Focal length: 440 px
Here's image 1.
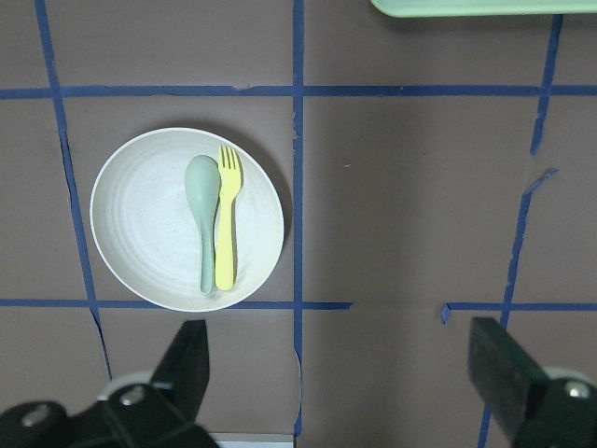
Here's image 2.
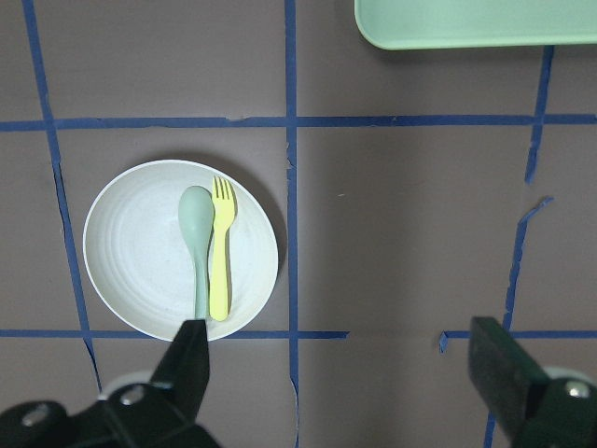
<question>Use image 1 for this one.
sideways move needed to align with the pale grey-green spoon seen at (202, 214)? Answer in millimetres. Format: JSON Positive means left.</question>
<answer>{"left_mm": 124}</answer>
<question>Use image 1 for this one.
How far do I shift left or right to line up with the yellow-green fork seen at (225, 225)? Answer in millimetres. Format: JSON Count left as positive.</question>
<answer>{"left_mm": 103}</answer>
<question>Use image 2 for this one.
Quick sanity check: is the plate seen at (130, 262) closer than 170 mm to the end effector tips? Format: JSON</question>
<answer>{"estimate": false}</answer>
